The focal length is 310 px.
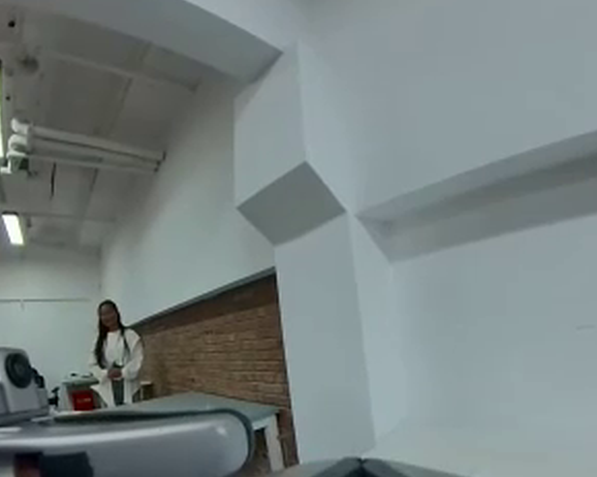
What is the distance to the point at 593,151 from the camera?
1.885 ft

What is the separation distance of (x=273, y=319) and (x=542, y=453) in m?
1.271

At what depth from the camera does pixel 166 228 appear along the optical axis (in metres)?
2.531

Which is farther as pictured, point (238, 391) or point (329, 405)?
point (238, 391)

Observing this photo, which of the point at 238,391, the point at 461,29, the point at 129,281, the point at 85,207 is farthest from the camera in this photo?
the point at 85,207

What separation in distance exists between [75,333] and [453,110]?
6153 mm

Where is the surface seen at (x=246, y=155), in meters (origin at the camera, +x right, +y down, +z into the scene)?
(-0.194, -0.308, 1.197)

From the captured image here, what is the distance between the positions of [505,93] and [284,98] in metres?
0.691

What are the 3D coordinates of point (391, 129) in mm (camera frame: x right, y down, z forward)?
(268, -340, 921)

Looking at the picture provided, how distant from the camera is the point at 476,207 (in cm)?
83.0

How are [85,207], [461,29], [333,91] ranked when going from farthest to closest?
[85,207] → [333,91] → [461,29]

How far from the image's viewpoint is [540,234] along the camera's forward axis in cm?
67.6

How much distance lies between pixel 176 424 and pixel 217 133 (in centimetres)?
211.1

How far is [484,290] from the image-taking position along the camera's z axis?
76.7 cm

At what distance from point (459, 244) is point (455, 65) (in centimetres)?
52.1

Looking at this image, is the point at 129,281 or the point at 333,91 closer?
the point at 333,91

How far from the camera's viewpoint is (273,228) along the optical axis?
1185 millimetres

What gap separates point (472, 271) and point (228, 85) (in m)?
1.911

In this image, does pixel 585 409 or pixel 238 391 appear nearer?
pixel 585 409

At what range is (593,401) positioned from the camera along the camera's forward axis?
0.475 metres

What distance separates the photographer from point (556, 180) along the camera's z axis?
0.662m

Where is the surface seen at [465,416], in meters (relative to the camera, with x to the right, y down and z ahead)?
(0.481, 0.513, 0.725)

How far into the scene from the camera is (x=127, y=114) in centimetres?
272.7
